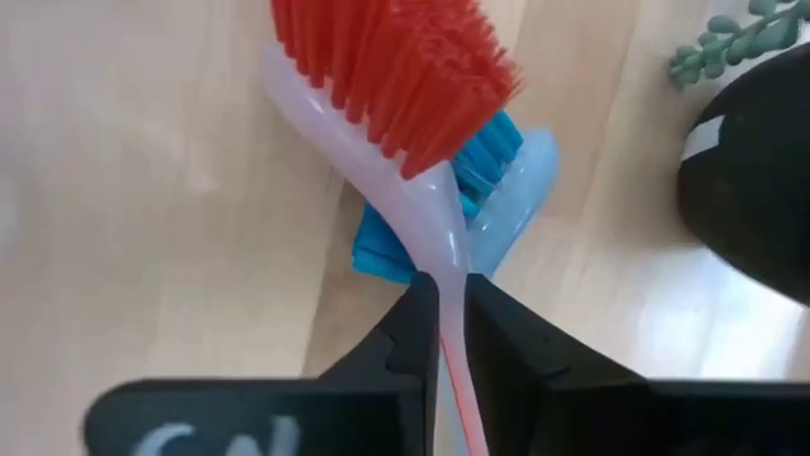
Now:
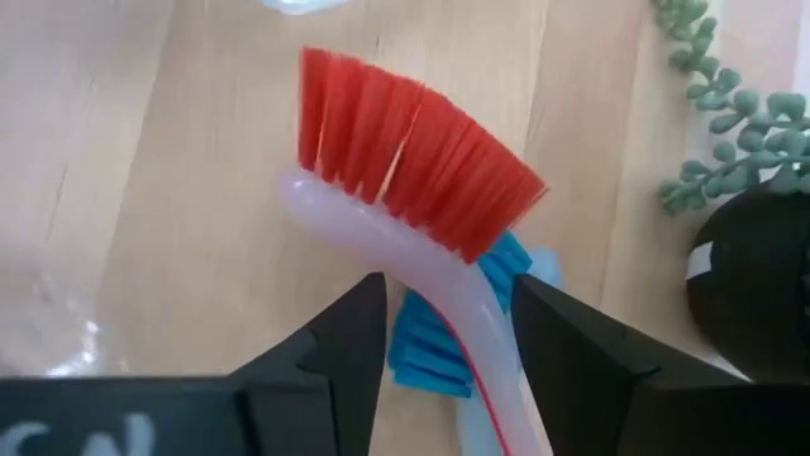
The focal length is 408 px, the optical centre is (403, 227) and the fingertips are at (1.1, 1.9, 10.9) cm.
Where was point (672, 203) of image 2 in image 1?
[683, 72]
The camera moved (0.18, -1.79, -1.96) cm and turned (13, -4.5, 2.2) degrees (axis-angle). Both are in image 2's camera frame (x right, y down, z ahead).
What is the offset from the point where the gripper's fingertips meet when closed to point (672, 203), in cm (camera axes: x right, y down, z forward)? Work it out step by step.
In image 1: (683, 72)
Lens distortion: small
Corrected for the turn = (683, 72) rotated by (-13, 4.5, -2.2) degrees = (709, 155)
Disparity in y = 155 - 203 = -48 px
Pixels from centre = 155 - 227 = -72 px
Depth = (focal length * move down - pixels from centre * move ahead) / disparity = (408 * (-1.79) - (-72) * (-1.96)) / (-48) = (-730.32 - 141.12) / (-48) = -871.44 / (-48) = 18.2 cm
Right of the camera = (x - centre x) * depth / focal length = (672 - 403) * 18.2 / 408 = 12.0 cm
Down from the camera = (y - centre y) * depth / focal length = (203 - 227) * 18.2 / 408 = -1.1 cm
From the fingertips = (right, down, depth) - fingertips = (12.0, -1.1, 18.2) - (1.1, 1.9, 10.9) = (10.9, -3.0, 7.3) cm
Between the fingers? no
